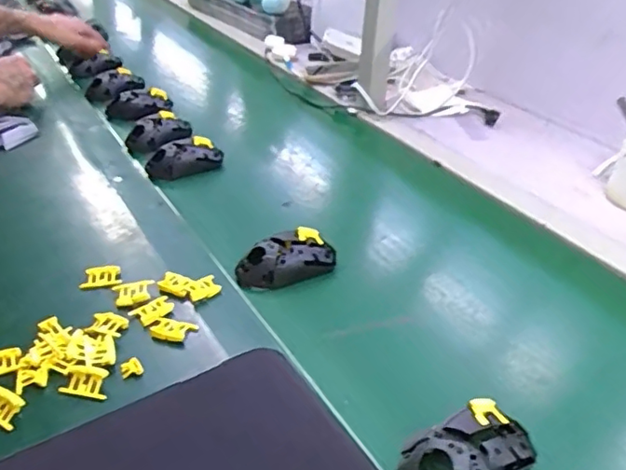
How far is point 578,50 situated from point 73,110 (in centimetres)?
91.2

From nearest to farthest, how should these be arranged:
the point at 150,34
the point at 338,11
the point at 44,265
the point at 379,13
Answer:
the point at 44,265
the point at 379,13
the point at 338,11
the point at 150,34

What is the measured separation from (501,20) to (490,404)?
2.812ft

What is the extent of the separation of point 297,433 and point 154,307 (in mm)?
197

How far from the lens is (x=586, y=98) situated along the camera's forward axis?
113.6cm

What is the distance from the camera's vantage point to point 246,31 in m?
1.568

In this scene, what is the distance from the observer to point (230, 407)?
0.548 m

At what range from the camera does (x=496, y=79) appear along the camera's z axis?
47.51 inches

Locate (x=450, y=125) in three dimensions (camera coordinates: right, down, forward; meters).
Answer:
(0.242, -0.193, 1.080)

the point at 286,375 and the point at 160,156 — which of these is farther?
the point at 160,156

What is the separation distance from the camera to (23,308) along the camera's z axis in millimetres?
626

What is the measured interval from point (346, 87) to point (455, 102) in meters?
0.211

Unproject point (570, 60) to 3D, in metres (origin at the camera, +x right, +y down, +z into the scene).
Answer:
(0.472, -0.320, 1.136)

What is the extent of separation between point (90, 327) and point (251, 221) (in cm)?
42.0

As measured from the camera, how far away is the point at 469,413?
0.490m

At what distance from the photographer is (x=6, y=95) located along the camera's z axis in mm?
966

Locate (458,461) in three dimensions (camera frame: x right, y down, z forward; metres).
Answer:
(0.108, 0.168, 0.442)

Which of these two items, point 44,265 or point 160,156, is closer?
point 44,265

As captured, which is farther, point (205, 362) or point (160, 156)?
point (160, 156)

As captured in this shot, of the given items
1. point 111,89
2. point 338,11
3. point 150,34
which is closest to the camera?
point 111,89

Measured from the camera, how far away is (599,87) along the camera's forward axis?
1.102 metres

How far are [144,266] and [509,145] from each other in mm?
638

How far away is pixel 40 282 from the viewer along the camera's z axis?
660 mm
